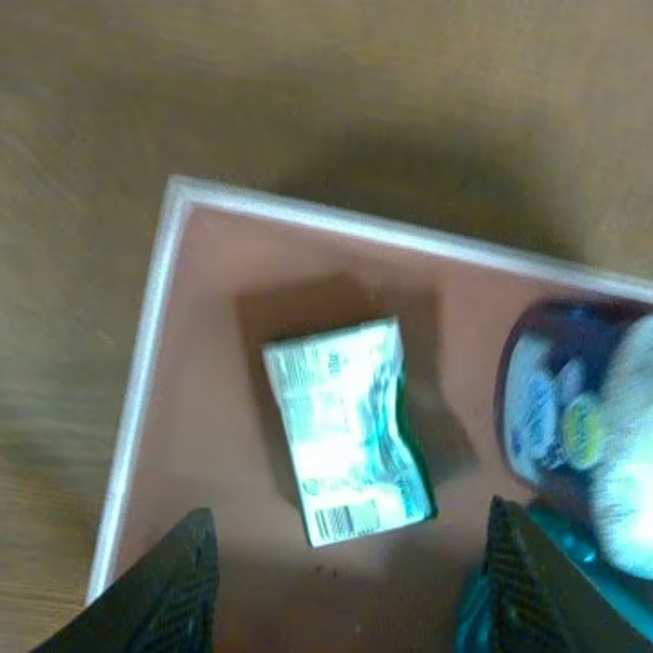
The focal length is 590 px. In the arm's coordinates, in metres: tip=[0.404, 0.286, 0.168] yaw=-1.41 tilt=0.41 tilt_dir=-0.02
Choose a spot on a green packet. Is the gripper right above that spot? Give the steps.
Green packet: at (332, 370)
Going straight down, the gripper lands at: (305, 404)
Gap right in the image ≈ 0.011 m
Gap up in the image ≈ 0.013 m
Image right, in the arm's axes = (cos(yaw), sin(yaw)) = (cos(-1.41), sin(-1.41)) = (0.160, -0.987)
Image up, in the arm's axes = (-sin(yaw), cos(yaw)) = (0.987, 0.160)
Move = gap right × image right + gap up × image up = 0.011 × (0.160, -0.987) + 0.013 × (0.987, 0.160) = (0.015, -0.009) m
New position = tip + move = (0.404, 0.286) + (0.015, -0.009) = (0.419, 0.277) m
Length of the move = √(0.015² + (-0.009)²) = 0.017 m
Lined up (within 0.02 m)? 0.017 < 0.02, so yes
